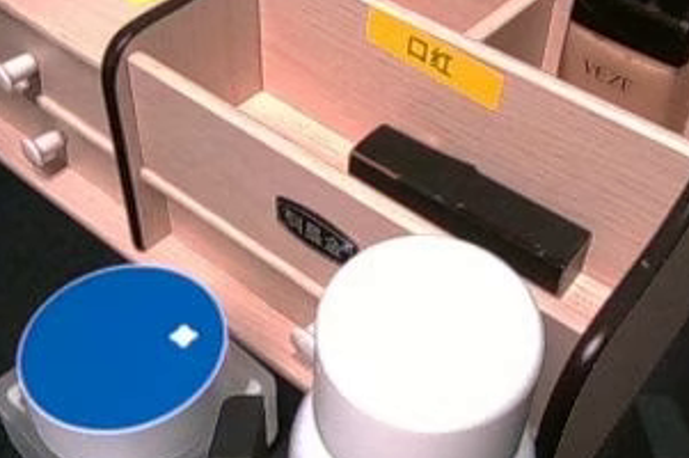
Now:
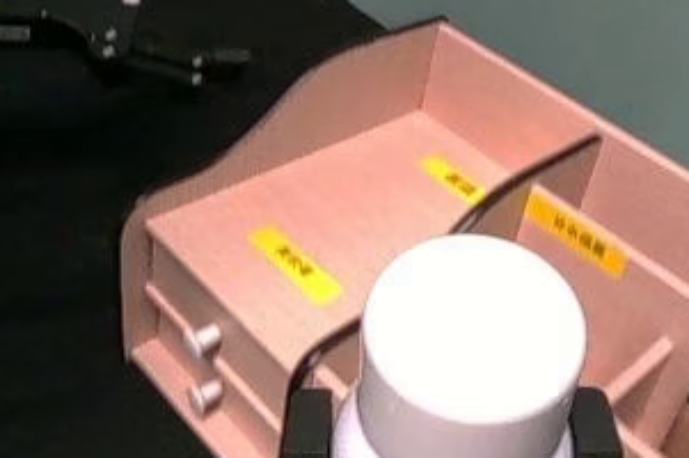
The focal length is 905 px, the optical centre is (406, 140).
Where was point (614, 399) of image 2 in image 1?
[487, 33]
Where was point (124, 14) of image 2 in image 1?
out of view
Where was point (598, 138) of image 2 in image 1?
out of view
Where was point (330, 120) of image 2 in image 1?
out of view
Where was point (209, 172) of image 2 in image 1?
out of view
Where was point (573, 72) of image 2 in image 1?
out of view
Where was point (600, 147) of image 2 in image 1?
out of view
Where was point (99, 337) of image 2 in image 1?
out of view
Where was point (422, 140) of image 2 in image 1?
out of view
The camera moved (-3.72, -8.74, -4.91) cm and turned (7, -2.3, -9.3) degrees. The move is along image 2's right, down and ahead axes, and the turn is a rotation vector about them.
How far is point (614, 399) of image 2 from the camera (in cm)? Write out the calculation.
Match in image 1: (487, 33)
Lens distortion: small
With the camera's turn undone = (487, 33) rotated by (-7, 2.3, 9.3) degrees = (530, 161)
Disparity in y = 161 - 399 = -238 px
Pixels from centre = 161 - 140 = 21 px
Depth = (focal length × move down - pixels from centre × move ahead) / disparity = (905 × (-8.74) - 21 × (-4.91)) / (-238) = (-7909.7 - (-103.11)) / (-238) = -7806.59 / (-238) = 32.8 cm
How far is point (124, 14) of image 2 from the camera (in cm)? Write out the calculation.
Match in image 1: out of view, so can't triangulate
Depth by eye ≈ 42.9 cm
